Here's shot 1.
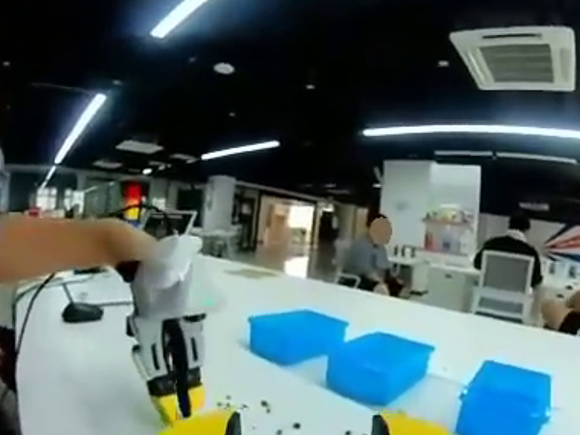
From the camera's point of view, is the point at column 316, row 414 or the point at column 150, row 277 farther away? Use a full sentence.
Ranking the point at column 150, row 277 and the point at column 316, row 414 by depth, the farther comes out as the point at column 316, row 414.
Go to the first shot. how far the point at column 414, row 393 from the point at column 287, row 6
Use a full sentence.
The Euclidean distance from the point at column 414, row 393 to the point at column 287, row 6 measures 266.0 cm.
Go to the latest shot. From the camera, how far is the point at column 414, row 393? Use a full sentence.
The z-distance from the camera to the point at column 414, row 393 is 41.4 cm.
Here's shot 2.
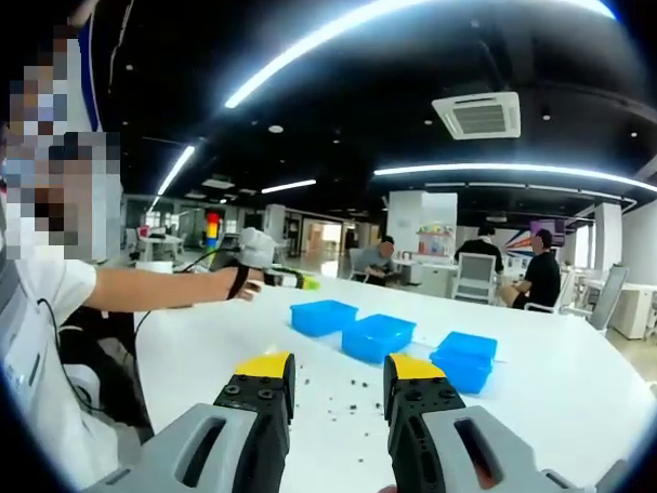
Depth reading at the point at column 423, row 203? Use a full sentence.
The z-distance from the camera to the point at column 423, row 203 is 417.4 cm.
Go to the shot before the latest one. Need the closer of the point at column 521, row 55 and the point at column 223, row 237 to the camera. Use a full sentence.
Of the point at column 521, row 55 and the point at column 223, row 237, the lower depth value goes to the point at column 521, row 55.
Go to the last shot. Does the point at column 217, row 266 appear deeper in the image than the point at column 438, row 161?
nope
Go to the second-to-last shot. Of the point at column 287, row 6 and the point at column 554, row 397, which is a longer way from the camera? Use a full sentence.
Given the point at column 287, row 6 and the point at column 554, row 397, the farther one from the lens is the point at column 287, row 6.
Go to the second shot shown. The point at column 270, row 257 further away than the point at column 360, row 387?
yep
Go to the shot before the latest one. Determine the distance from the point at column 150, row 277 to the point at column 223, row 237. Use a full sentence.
In the real scene, the point at column 150, row 277 and the point at column 223, row 237 are separated by 467.7 cm, point to point.
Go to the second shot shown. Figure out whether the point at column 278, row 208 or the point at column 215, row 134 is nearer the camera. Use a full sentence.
Of the point at column 215, row 134 and the point at column 278, row 208, the one in front from the camera's view is the point at column 215, row 134.
